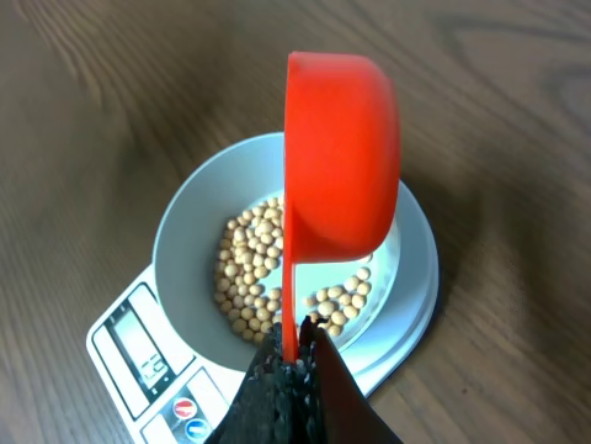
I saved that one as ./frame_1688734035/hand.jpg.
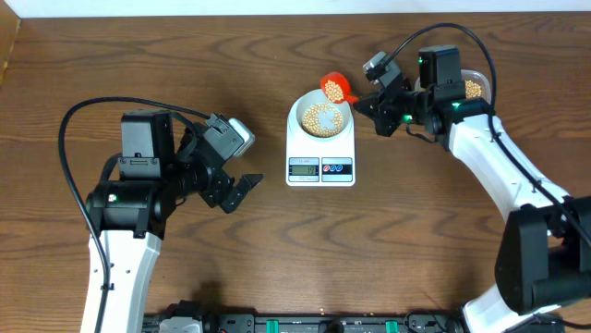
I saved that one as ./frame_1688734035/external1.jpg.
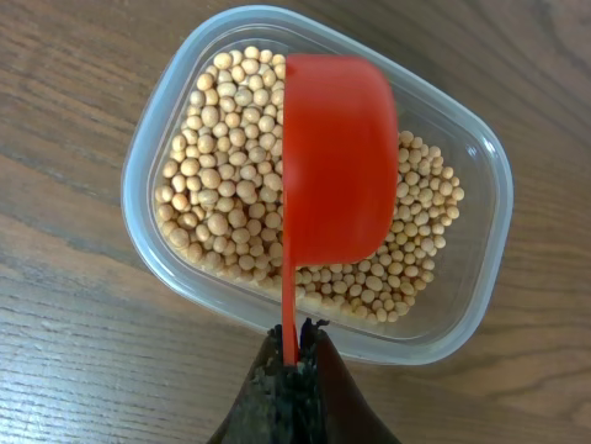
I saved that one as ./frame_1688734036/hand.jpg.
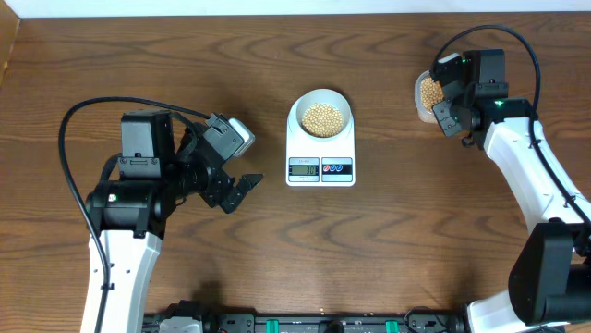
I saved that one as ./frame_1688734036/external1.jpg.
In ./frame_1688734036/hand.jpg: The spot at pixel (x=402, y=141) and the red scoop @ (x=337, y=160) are eleven centimetres apart.
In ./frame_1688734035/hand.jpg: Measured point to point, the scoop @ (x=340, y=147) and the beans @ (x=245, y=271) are thirteen centimetres apart.
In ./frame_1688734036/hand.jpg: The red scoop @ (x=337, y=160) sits ten centimetres from the camera.
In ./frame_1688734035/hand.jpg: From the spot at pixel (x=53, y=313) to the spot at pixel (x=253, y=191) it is twenty centimetres.
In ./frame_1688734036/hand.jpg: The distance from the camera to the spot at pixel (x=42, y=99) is nineteen centimetres.
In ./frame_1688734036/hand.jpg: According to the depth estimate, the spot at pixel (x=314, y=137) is ten centimetres from the camera.
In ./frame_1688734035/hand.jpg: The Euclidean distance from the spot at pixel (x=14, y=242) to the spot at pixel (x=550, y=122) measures forty-three centimetres.
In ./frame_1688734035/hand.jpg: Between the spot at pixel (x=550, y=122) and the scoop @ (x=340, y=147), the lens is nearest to the scoop @ (x=340, y=147).
